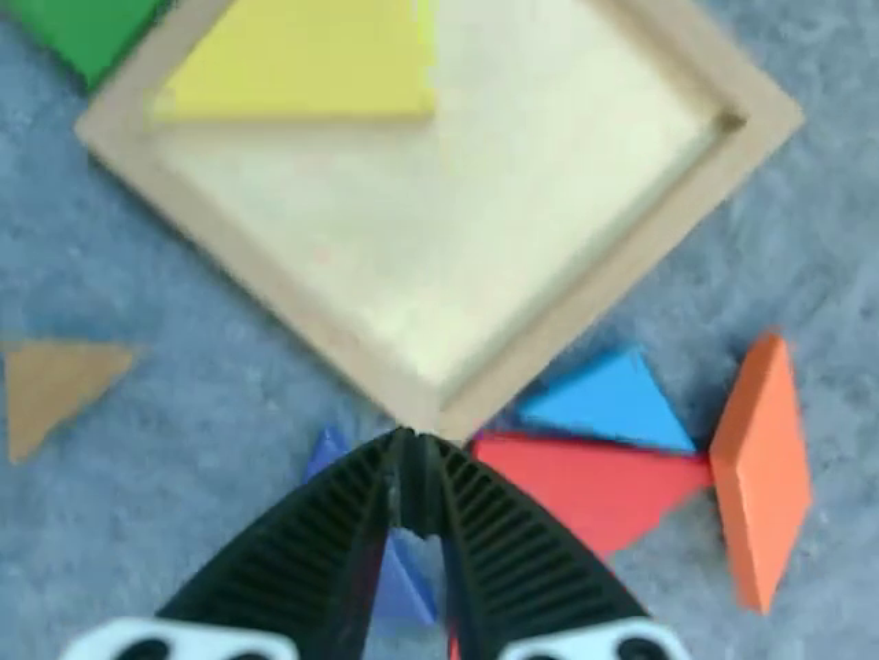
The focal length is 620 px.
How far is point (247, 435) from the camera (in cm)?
16.2
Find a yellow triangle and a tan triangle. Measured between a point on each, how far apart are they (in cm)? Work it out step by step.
Yellow triangle: pixel (279, 58), depth ~ 13.6 cm
Tan triangle: pixel (52, 377), depth ~ 15.2 cm
Gap across the image ~ 9.3 cm
Depth gap = 15.2 - 13.6 = 1.6 cm
Total distance = sqrt(gap across the image**2 + depth gap**2) = sqrt(9.3**2 + 1.6**2) = 9.4 cm
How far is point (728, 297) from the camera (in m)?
0.156
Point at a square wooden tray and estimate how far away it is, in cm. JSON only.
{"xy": [441, 250], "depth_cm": 15.2}
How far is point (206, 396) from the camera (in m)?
0.160
